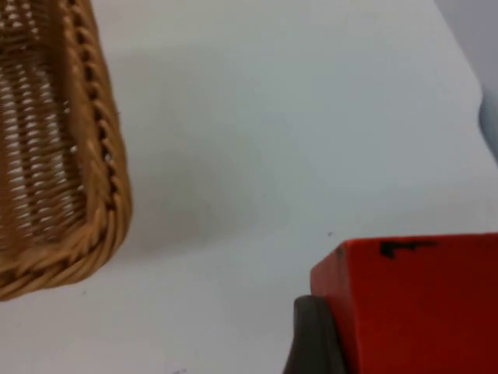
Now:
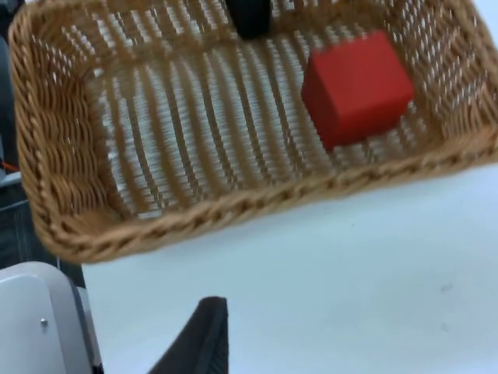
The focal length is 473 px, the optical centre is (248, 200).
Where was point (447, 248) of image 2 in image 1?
[189, 323]
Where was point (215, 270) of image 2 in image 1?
out of view
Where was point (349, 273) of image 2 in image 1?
[63, 353]
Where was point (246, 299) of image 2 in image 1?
out of view
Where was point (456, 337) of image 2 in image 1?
out of view
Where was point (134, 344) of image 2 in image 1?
out of view
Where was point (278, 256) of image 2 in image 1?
out of view
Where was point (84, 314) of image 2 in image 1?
out of view
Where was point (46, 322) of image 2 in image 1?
out of view
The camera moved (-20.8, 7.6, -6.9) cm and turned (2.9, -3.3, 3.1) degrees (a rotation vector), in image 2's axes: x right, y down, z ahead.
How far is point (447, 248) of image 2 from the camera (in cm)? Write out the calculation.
In image 1: (189, 323)
Lens distortion: small
Corrected for the turn = (189, 323) rotated by (-2.9, 3.3, -3.1) degrees = (223, 351)
Disparity in x = 223 - 447 = -224 px
Pixels from centre = 223 - 248 = -25 px
Depth = (focal length * move right - pixels from centre * move ahead) / disparity = (473 * (-20.8) - (-25) * (-6.9)) / (-224) = (-9838.4 - 172.5) / (-224) = -10010.9 / (-224) = 44.7 cm
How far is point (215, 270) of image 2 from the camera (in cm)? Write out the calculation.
In image 1: out of view, so can't triangulate
Depth ≈ 43.6 cm
